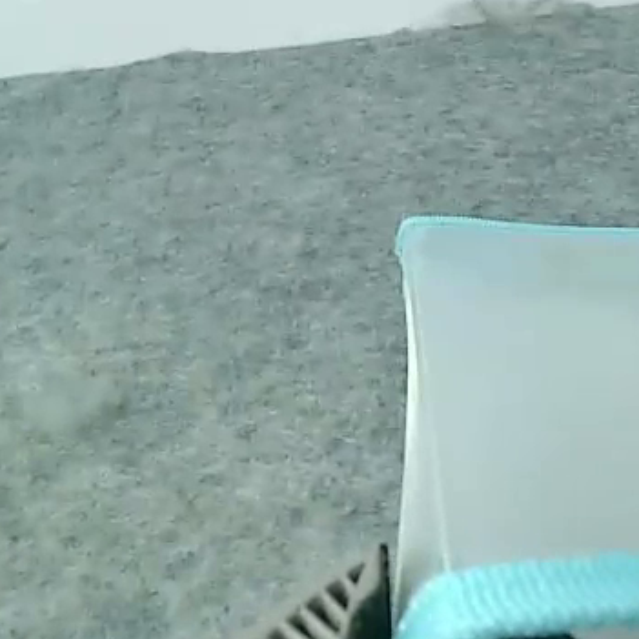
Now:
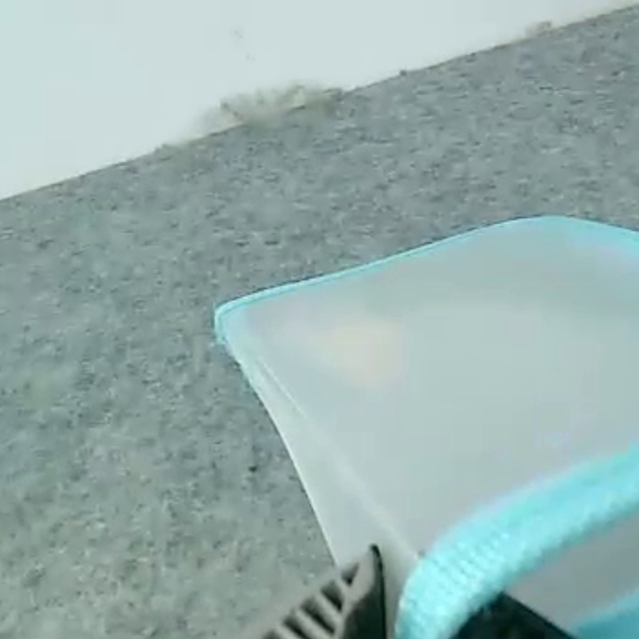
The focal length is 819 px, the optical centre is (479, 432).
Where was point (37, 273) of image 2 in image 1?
[270, 136]
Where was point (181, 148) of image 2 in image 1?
[421, 36]
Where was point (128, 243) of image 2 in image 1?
[360, 124]
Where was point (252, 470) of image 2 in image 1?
hidden
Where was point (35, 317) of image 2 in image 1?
[266, 180]
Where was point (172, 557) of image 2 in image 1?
[374, 445]
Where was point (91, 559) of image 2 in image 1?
[301, 428]
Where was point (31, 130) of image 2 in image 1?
out of view
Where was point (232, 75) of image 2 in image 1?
out of view
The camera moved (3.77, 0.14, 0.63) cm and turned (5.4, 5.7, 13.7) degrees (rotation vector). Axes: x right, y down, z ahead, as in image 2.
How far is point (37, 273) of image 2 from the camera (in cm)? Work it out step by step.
In image 1: (270, 136)
Lens distortion: small
With the camera's turn undone = (270, 136) rotated by (-5.4, -5.7, -13.7) degrees = (132, 279)
Parallax in x = 132 - 37 = 95 px
Pixels from centre = 132 - 479 = -347 px
Depth = (focal length · move right - pixels from centre · move ahead) / parallax = (819 · 3.77 - (-347) · 0.63) / 95 = (3087.63 - (-218.61)) / 95 = 3306.24 / 95 = 34.8 cm
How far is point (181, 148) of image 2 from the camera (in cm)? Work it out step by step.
In image 1: (421, 36)
Lens distortion: small
With the camera's turn undone = (421, 36) rotated by (-5.4, -5.7, -13.7) degrees = (261, 154)
Parallax in x = 261 - 181 = 80 px
Pixels from centre = 261 - 479 = -218 px
Depth = (focal length · move right - pixels from centre · move ahead) / parallax = (819 · 3.77 - (-218) · 0.63) / 80 = (3087.63 - (-137.34)) / 80 = 3224.97 / 80 = 40.3 cm
